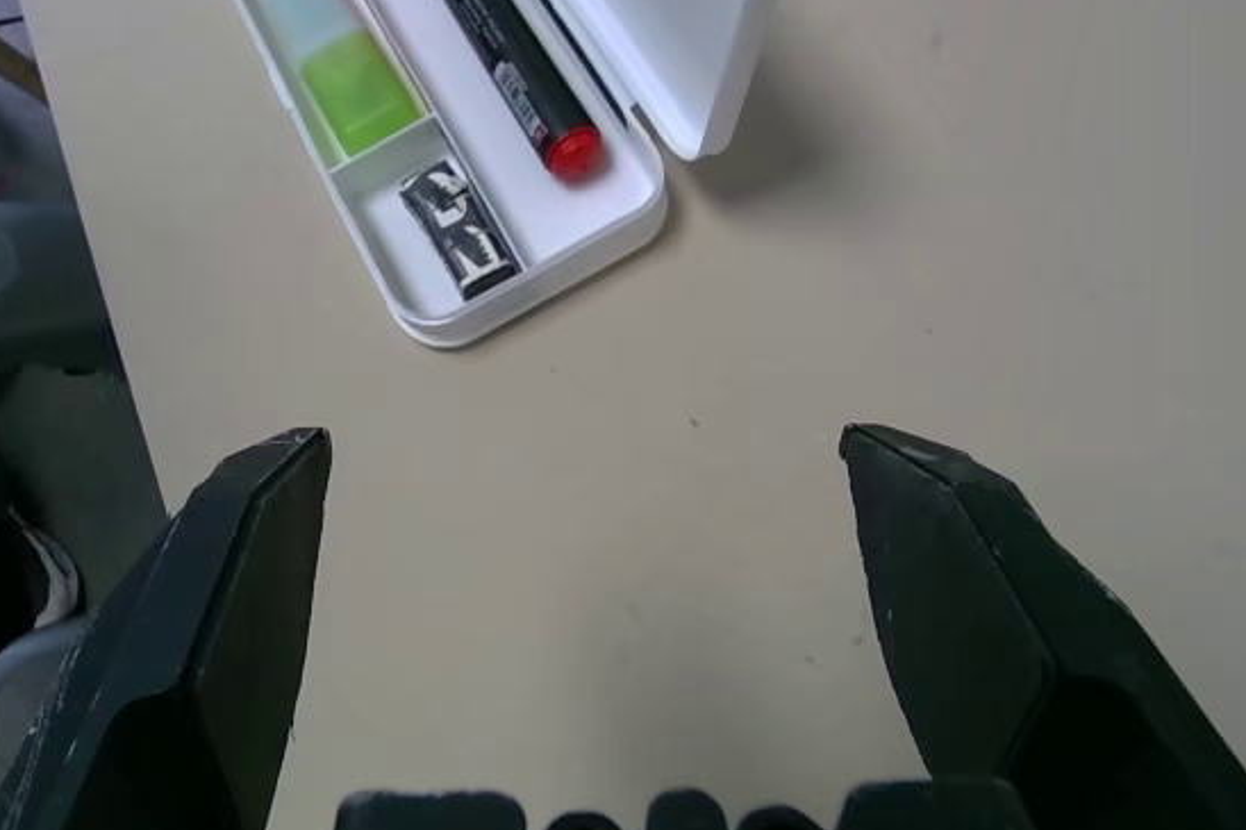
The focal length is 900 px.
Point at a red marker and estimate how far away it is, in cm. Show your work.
Position in the image: (565, 137)
Edge pixels: (471, 40), (518, 11)
Size in the image = sqrt((518 - 471)^2 + (40 - 11)^2) = 55 px
Actual size ≈ 1.6 cm
Distance = focal length * actual size / size in the image = 900 * 1.6 / 55 = 26.2 cm
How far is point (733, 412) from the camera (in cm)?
23.2
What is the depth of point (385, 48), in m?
0.283
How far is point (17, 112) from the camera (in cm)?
132.0
